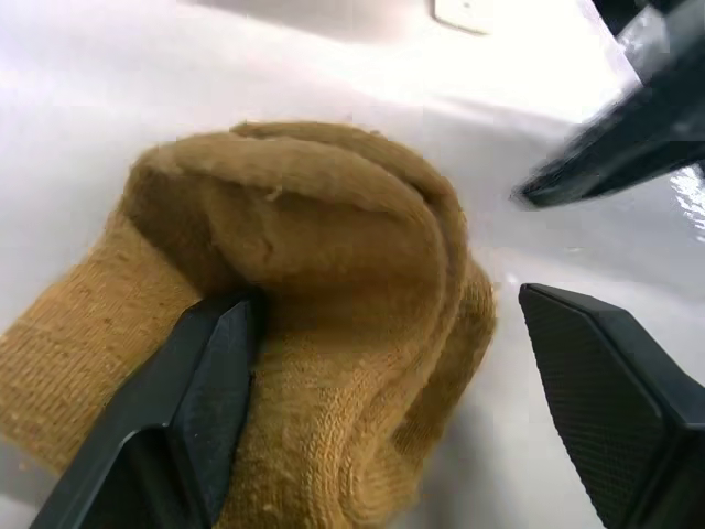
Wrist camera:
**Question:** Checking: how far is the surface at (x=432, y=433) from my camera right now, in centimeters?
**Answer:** Somewhere near 8.9 cm.

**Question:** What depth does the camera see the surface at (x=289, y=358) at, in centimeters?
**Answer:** Roughly 8.6 cm from the viewpoint.

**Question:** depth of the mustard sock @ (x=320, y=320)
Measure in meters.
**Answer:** Depth: 0.089 m.

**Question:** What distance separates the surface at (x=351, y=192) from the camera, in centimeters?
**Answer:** Somewhere near 7.0 cm.

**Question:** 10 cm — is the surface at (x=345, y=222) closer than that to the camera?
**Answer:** yes

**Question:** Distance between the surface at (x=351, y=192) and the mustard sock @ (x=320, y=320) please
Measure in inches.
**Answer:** Looks like 1.2 in.

